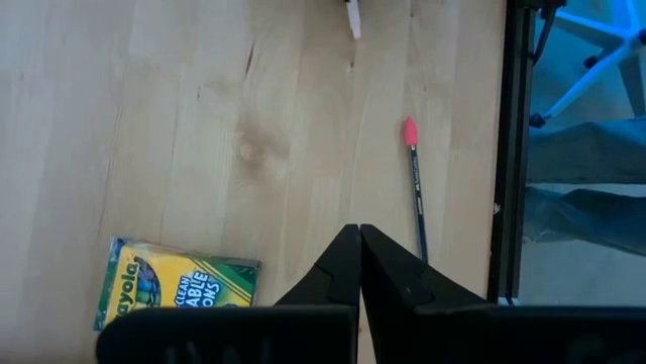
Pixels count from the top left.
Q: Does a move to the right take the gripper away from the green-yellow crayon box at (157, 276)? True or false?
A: True
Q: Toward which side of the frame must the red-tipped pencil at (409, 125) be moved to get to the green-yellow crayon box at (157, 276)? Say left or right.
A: left
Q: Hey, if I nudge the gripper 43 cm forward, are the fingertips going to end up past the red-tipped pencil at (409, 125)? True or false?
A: True
